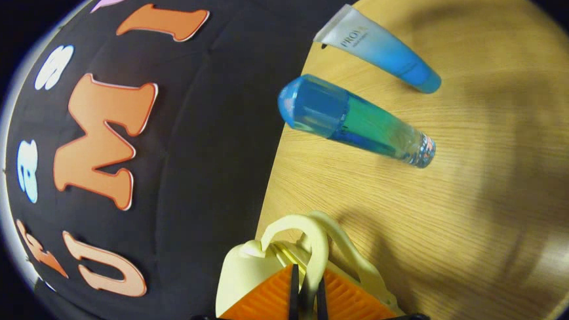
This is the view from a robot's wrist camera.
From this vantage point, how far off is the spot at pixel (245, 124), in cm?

Depth: 65 cm.

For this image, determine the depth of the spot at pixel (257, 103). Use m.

It's about 0.66 m away.

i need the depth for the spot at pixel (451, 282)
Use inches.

I'd say 4 in.

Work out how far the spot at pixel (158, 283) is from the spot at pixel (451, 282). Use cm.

Around 82 cm.

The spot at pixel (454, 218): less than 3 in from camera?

No

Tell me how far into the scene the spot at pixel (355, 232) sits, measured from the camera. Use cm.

Around 25 cm.

